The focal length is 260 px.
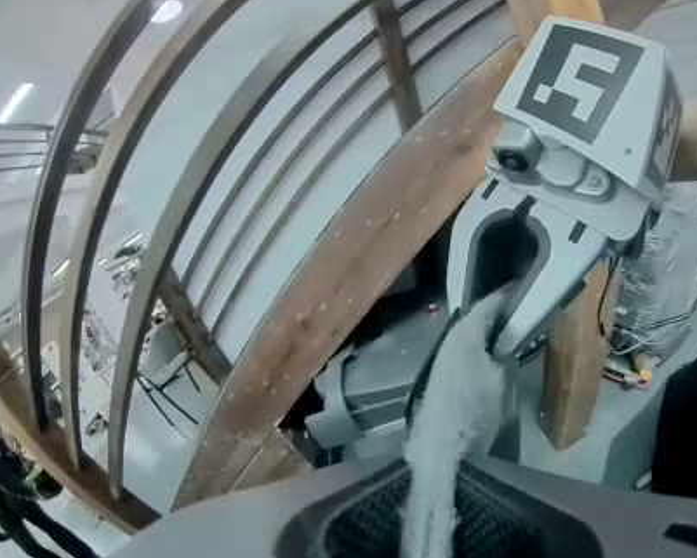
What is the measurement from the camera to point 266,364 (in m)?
0.722

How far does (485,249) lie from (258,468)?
1.114 metres

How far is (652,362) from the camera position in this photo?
2.264ft

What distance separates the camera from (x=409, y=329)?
2.473ft

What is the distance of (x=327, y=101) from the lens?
64.02 inches

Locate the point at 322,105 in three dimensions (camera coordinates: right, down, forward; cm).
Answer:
(-21.4, -111.5, 163.5)

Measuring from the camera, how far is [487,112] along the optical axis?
534 millimetres

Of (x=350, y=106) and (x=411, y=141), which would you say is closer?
(x=411, y=141)

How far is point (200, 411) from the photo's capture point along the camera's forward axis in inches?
81.04

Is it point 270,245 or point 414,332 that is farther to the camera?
point 270,245

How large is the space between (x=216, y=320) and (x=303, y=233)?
1.014m

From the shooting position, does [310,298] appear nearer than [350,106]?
Yes

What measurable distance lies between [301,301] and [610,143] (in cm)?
64.7

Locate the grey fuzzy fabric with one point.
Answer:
(454, 404)

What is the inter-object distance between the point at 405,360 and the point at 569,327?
532mm

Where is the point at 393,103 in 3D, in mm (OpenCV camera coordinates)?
(230, -1143, 1583)

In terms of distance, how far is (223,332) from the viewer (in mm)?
2163

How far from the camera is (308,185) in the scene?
1769 millimetres
